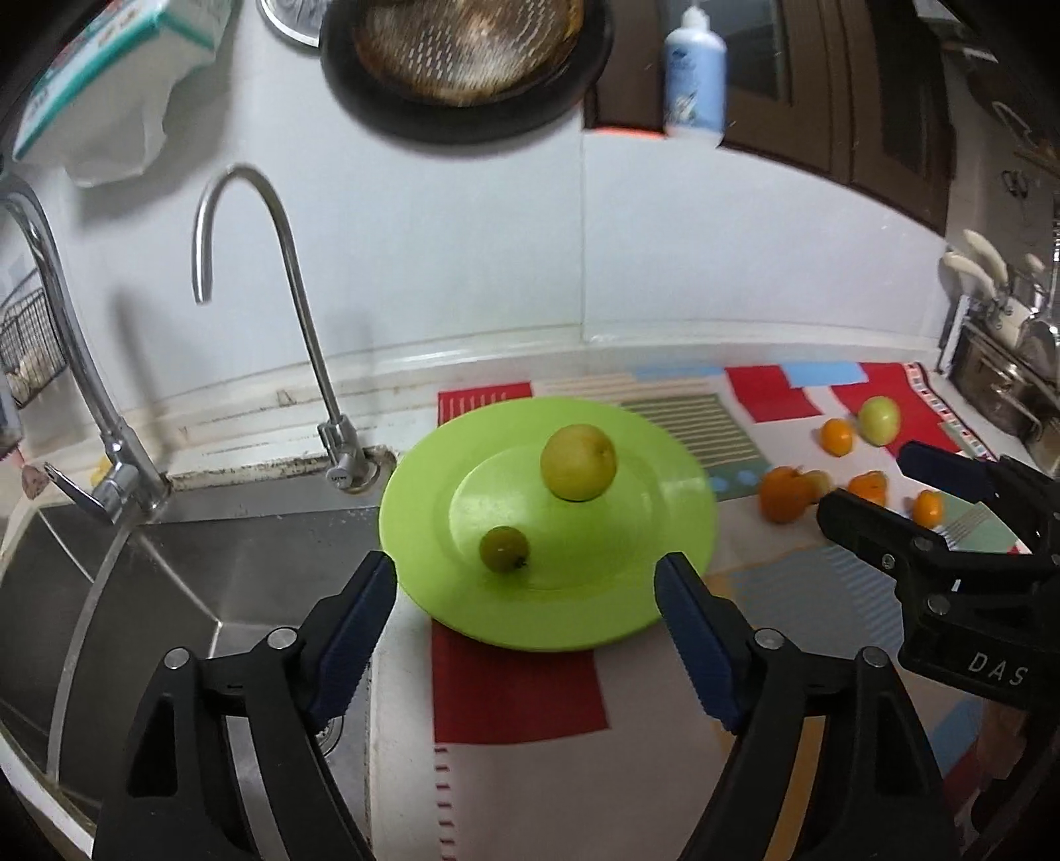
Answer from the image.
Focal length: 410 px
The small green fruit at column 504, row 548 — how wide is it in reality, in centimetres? 2.8 cm.
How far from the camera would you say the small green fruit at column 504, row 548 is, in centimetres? 21.8 cm.
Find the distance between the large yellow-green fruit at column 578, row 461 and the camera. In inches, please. 10.3 in.
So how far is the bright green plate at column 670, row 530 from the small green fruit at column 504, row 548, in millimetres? 104 mm.
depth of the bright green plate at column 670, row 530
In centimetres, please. 24.0 cm.
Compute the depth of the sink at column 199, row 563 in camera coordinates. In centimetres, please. 26.4 cm.
